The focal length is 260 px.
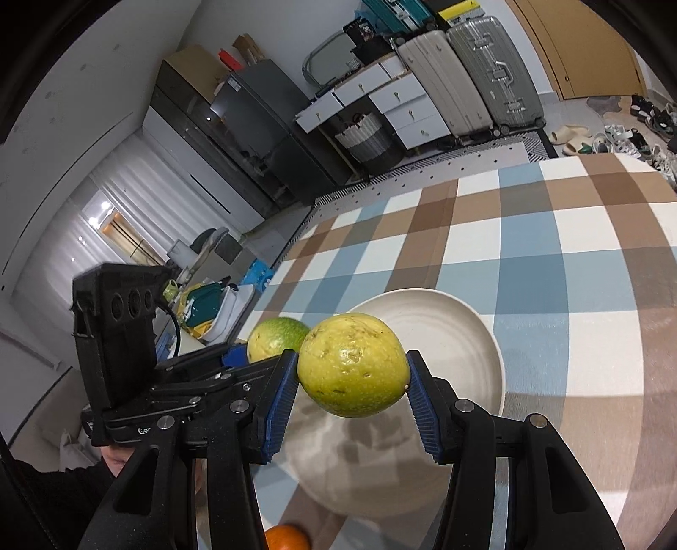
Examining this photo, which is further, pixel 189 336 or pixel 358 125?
pixel 358 125

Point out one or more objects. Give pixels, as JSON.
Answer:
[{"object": "orange", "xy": [287, 537]}]

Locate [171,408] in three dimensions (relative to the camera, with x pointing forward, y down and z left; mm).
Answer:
(97, 57, 89)

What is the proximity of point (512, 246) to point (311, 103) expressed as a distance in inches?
78.49

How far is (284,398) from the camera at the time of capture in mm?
89

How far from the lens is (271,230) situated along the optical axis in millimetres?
2831

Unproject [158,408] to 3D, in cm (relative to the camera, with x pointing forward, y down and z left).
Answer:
(9.6, 5.9, 9.8)

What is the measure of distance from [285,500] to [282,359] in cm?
19.6

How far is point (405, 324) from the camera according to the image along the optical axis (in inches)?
9.31

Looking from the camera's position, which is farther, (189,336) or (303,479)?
(189,336)

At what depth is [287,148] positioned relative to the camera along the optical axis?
189.4cm

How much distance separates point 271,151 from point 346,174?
2.330 feet

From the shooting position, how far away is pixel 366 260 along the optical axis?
0.361m

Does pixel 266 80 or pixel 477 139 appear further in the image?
pixel 266 80

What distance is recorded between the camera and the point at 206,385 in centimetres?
11.2

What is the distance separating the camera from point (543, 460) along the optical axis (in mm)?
45

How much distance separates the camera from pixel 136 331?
4.99 inches

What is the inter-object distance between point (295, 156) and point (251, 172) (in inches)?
31.42
